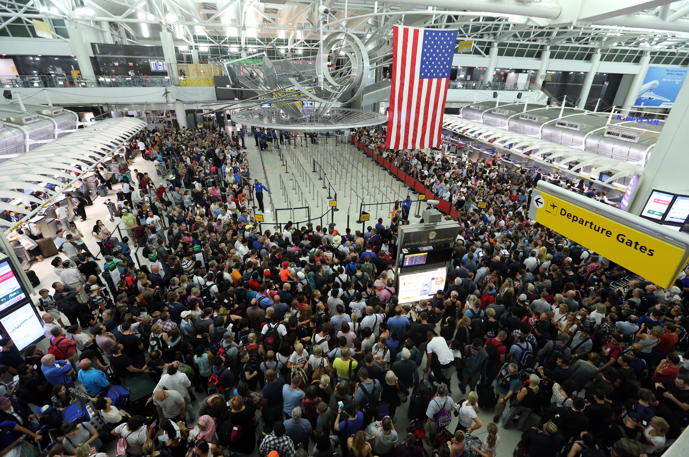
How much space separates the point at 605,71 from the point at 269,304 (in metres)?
50.8

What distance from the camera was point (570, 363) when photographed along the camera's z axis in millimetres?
6031

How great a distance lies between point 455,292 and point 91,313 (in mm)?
7022

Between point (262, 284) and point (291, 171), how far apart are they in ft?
49.8

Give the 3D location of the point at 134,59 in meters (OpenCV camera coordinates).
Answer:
(-18.44, -14.90, 28.83)

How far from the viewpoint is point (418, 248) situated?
24.6 ft

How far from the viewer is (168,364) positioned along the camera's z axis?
5.03m

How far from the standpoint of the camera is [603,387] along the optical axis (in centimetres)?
431

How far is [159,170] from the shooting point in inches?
752

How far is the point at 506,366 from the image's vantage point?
17.3 ft

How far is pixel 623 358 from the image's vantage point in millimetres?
4992

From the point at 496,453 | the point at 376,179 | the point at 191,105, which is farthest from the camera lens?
the point at 191,105

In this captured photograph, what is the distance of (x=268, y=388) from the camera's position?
4410mm

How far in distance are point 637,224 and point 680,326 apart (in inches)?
124

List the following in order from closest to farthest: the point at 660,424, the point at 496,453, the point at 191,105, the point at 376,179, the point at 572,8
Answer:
the point at 660,424 → the point at 496,453 → the point at 572,8 → the point at 376,179 → the point at 191,105

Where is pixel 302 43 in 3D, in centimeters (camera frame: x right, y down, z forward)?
(-532, -2340, 4141)

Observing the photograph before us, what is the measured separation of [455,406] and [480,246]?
5411 millimetres

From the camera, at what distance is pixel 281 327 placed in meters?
5.42

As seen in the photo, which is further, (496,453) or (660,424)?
(496,453)

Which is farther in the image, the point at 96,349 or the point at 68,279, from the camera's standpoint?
the point at 68,279

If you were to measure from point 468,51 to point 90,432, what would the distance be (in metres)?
41.5

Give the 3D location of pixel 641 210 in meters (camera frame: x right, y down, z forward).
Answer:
(7.60, -0.45, 8.41)

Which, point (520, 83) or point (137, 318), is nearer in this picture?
point (137, 318)
